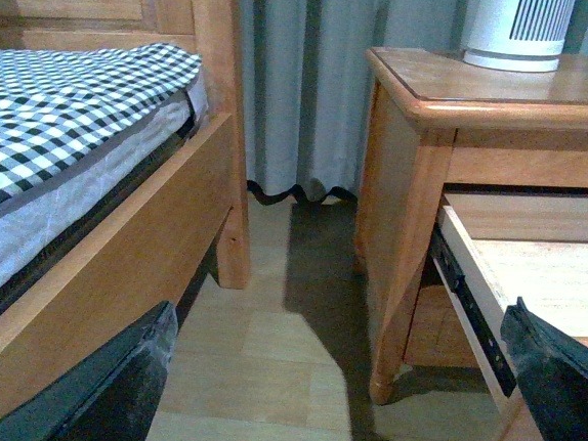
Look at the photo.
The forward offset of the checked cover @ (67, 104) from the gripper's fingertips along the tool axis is 28.3 cm.
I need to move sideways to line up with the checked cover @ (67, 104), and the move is 21.1 cm left.
